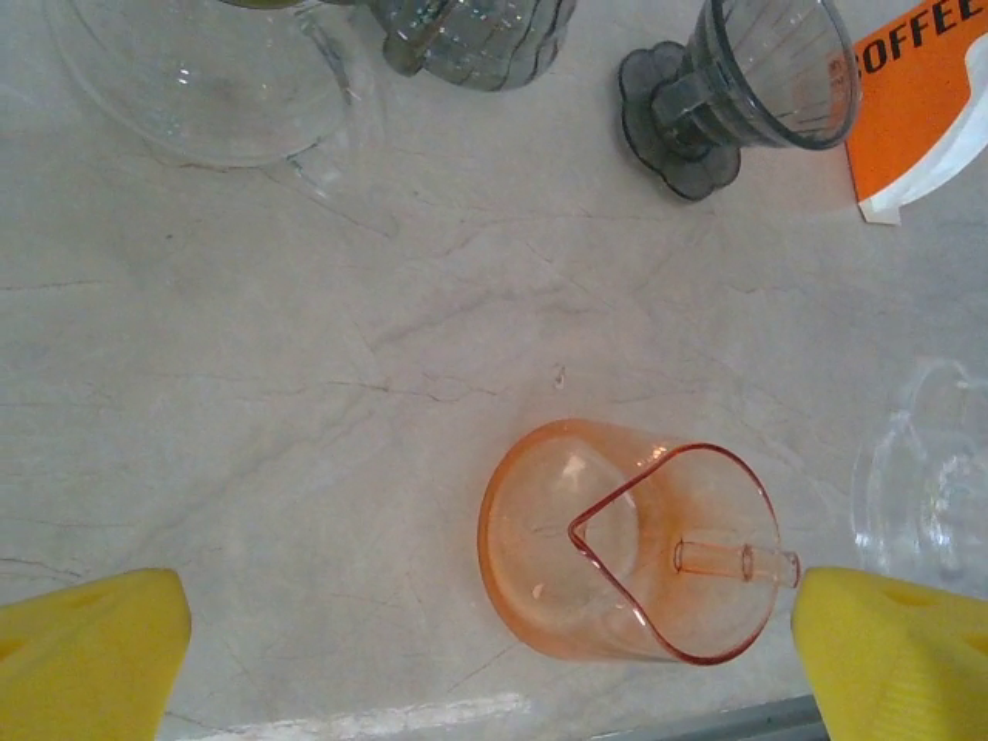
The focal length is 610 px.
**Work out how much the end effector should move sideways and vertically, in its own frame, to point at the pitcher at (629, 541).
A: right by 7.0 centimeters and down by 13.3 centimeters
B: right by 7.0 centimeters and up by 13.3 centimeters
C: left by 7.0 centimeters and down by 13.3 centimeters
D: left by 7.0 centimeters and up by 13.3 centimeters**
A

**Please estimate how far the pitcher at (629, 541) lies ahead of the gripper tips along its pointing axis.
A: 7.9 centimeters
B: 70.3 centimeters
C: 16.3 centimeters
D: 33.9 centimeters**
C

